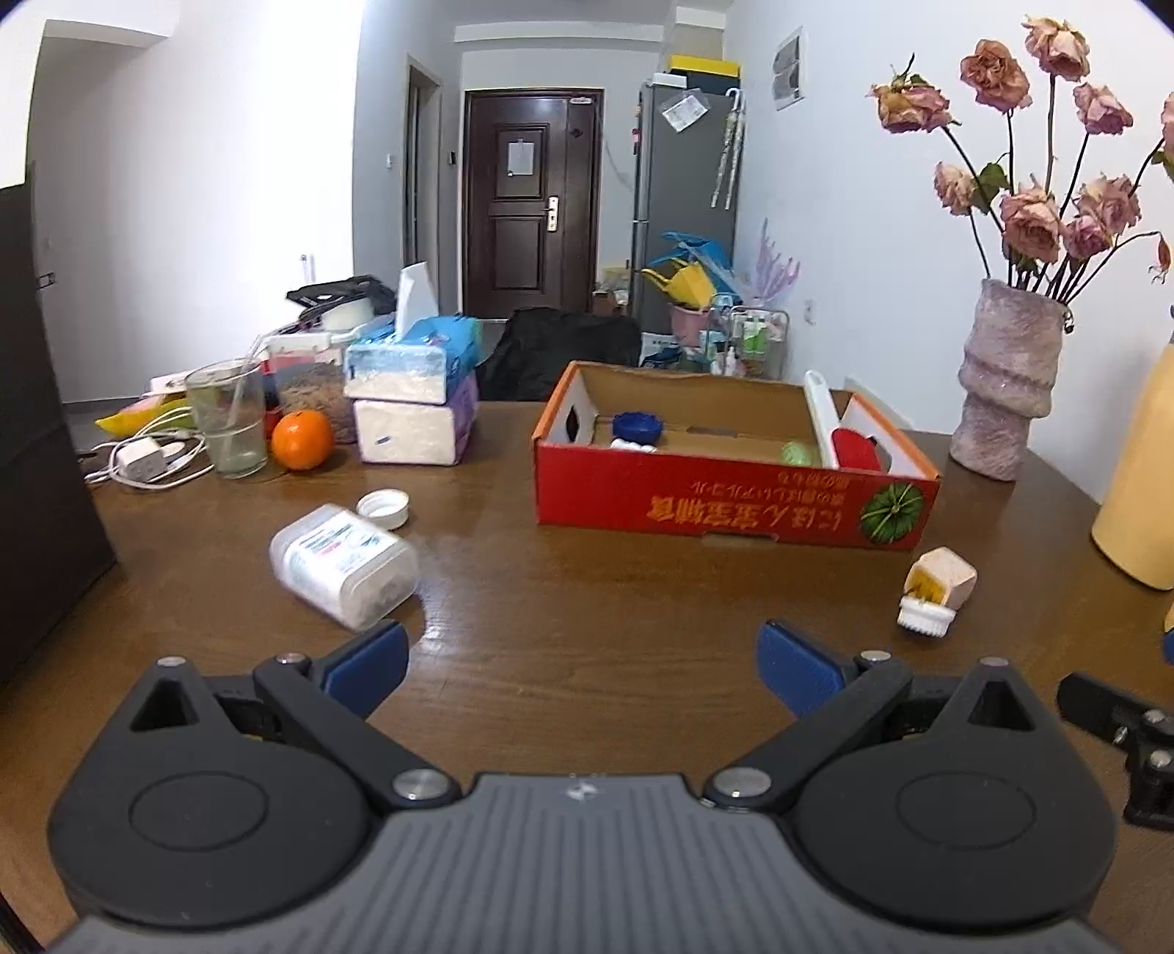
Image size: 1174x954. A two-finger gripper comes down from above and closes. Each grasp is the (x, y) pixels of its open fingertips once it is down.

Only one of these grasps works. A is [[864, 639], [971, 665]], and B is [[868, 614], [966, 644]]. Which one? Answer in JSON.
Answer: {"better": "B", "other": "slips"}

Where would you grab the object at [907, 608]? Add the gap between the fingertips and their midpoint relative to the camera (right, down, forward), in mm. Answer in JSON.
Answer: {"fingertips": [[888, 632], [951, 635]], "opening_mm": 52, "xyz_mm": [224, 96, 308]}

